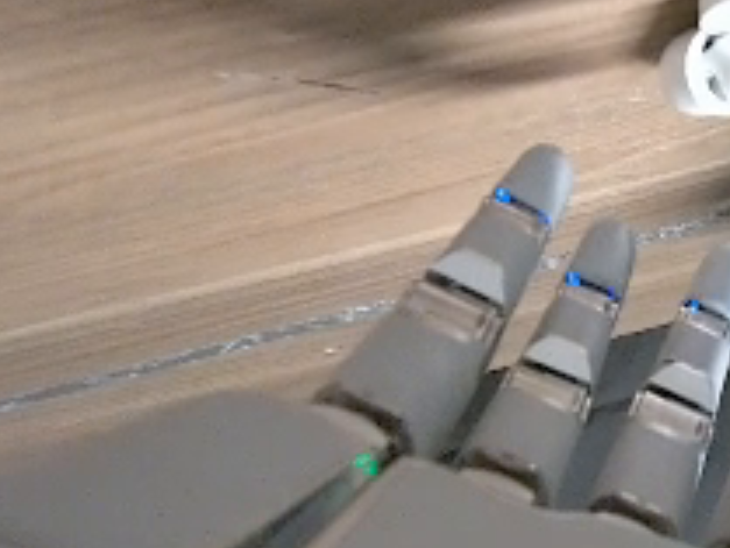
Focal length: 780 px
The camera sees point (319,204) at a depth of 279 mm.
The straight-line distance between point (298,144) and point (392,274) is 127 mm.
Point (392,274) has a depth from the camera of 359 mm.
